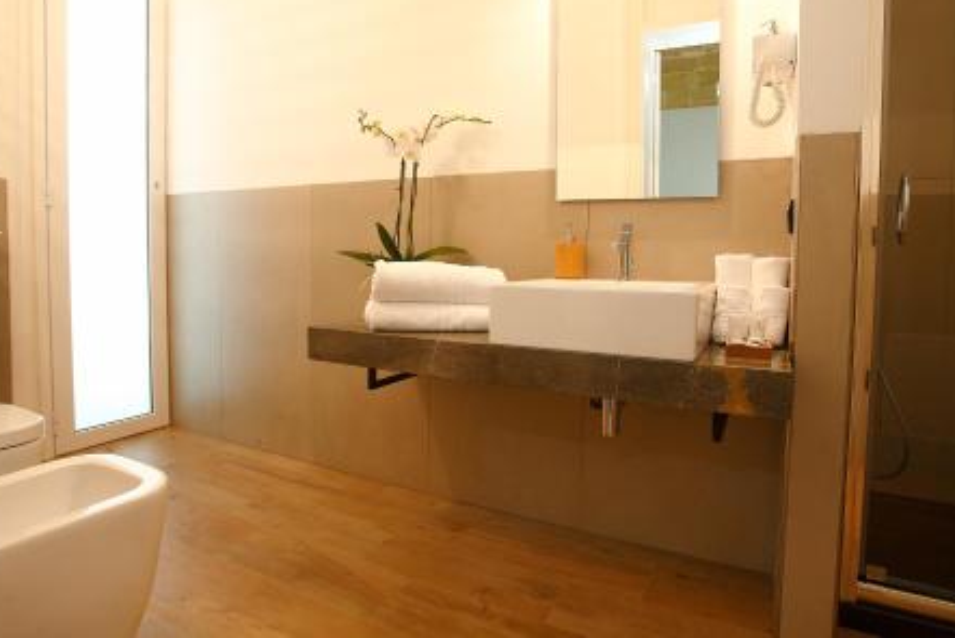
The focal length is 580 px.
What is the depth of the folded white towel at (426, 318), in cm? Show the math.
Edges: (363, 315), (488, 320)
Real size ≈ 33.8 cm
Apparent size = √((488 - 363)² + (320 - 315)²) = 125 px
Distance from the camera = focal length · real size / apparent size = 580 · 33.8 / 125 = 156.8 cm
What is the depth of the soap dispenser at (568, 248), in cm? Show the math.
Edges: (570, 224), (570, 278)
Real size ≈ 16.5 cm
Apparent size = 278 - 224 = 54 px
Distance from the camera = focal length · real size / apparent size = 580 · 16.5 / 54 = 177.2 cm
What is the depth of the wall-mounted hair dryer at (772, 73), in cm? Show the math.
Edges: (775, 20), (768, 127)
Real size ≈ 26.7 cm
Apparent size = √((775 - 768)² + (127 - 20)²) = 107 px
Distance from the camera = focal length · real size / apparent size = 580 · 26.7 / 107 = 144.7 cm
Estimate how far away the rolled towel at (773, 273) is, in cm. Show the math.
Edges: (751, 272), (789, 272)
Real size ≈ 9.3 cm
Apparent size = 789 - 751 = 38 px
Distance from the camera = focal length · real size / apparent size = 580 · 9.3 / 38 = 141.9 cm
